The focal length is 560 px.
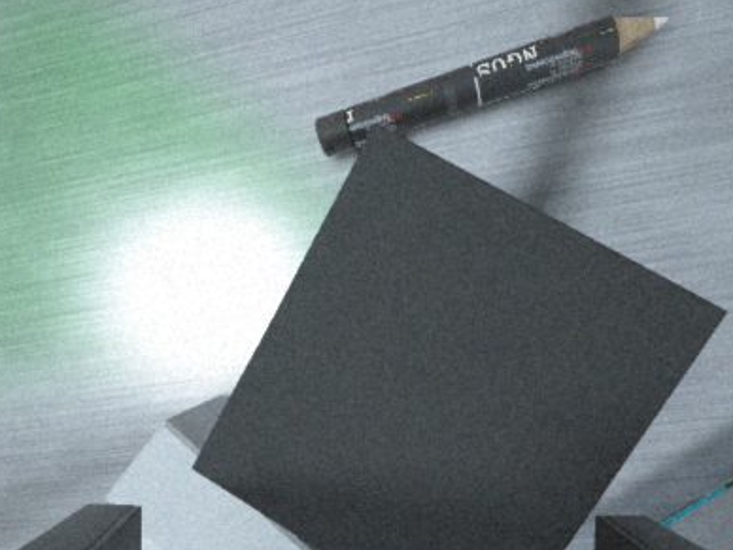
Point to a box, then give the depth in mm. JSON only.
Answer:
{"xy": [450, 388], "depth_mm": 117}

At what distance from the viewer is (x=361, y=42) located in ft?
0.705

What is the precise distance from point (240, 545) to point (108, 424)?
3.66 inches

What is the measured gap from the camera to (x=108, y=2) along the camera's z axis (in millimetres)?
230

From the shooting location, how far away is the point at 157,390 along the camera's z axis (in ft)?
0.732

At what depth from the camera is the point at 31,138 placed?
0.234m

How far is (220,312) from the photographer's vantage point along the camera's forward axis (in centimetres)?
22.0

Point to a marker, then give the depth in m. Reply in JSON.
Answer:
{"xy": [484, 80], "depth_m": 0.194}

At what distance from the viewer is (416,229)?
0.390 feet

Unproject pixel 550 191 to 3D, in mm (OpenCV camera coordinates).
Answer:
(65, -29, 204)

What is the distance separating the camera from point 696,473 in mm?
193

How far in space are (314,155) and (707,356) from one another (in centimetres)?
15.7

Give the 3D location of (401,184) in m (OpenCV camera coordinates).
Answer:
(0.007, -0.018, 0.120)

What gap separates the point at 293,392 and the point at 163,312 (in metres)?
0.122

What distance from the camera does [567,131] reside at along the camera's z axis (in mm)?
204

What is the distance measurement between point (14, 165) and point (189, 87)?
83 mm
